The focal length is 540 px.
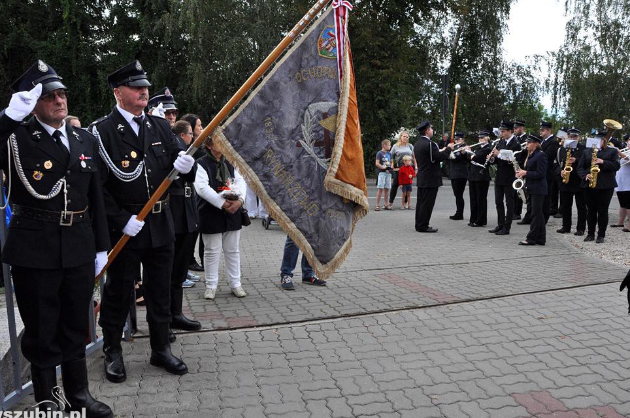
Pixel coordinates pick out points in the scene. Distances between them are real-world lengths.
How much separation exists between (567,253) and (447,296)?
3.88 meters

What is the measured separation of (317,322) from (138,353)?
1794 millimetres

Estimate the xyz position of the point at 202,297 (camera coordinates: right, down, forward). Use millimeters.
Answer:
(-1350, 1060, 6479)

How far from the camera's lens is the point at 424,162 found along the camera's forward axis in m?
11.7

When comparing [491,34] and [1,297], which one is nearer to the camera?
[1,297]

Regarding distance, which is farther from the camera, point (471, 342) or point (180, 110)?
point (180, 110)

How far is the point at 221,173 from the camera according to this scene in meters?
6.13

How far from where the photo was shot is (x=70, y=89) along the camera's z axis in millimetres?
26862

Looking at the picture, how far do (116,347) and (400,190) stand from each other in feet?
57.7

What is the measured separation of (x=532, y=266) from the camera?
27.1ft

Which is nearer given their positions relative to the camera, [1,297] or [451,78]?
[1,297]

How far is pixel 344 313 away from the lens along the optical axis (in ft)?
19.3

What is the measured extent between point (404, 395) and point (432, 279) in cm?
358

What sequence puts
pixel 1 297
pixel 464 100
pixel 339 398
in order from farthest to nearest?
pixel 464 100 > pixel 1 297 > pixel 339 398

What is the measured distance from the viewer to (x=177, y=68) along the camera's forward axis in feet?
96.5

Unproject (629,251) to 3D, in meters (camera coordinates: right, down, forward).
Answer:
(5.56, 0.75, 9.65)

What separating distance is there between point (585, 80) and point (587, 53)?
1616 mm

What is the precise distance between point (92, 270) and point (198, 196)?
9.12ft

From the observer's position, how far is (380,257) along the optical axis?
903cm

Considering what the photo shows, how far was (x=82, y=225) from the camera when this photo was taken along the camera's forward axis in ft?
11.4

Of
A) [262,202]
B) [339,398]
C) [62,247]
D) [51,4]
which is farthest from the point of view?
[51,4]

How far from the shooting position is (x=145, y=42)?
28.6 m

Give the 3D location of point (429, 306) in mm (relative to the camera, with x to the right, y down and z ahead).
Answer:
(1281, 1098, 6109)
